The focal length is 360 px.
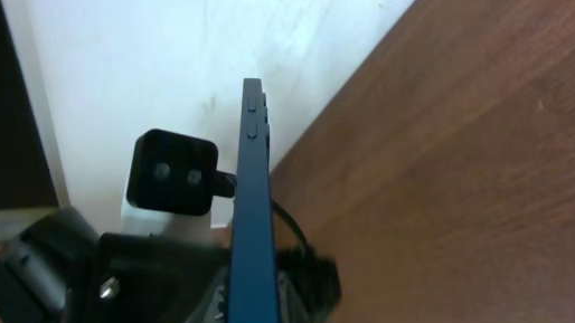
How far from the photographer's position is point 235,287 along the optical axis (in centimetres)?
7.6

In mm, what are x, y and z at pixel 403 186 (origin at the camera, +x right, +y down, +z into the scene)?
(128, 27, 416)

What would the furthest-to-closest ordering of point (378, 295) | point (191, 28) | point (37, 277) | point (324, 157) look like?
1. point (324, 157)
2. point (378, 295)
3. point (191, 28)
4. point (37, 277)

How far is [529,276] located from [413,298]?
132mm

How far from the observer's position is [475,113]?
1.102 feet

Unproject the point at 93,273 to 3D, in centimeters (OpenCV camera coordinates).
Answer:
(-8.3, 4.8, 15.0)

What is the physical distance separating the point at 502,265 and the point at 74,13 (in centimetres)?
43.3

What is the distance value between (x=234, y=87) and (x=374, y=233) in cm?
25.2

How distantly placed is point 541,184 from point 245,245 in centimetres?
28.8

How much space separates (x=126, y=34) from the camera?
345 millimetres

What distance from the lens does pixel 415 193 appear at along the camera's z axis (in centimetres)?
39.9

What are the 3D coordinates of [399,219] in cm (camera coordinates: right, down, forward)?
(12.5, 6.5, 42.0)

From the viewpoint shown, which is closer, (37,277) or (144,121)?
(37,277)

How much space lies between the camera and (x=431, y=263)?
0.383 meters

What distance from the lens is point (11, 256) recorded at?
0.677 feet

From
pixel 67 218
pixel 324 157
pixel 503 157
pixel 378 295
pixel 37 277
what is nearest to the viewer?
pixel 37 277

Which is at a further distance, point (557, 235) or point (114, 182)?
point (114, 182)

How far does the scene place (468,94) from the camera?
342 mm

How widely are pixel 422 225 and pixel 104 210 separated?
23.98 inches

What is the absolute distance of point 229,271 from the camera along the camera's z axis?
7.9 cm

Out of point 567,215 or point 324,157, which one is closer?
point 567,215

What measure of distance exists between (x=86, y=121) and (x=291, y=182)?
0.345 meters

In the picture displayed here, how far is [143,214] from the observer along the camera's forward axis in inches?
7.28
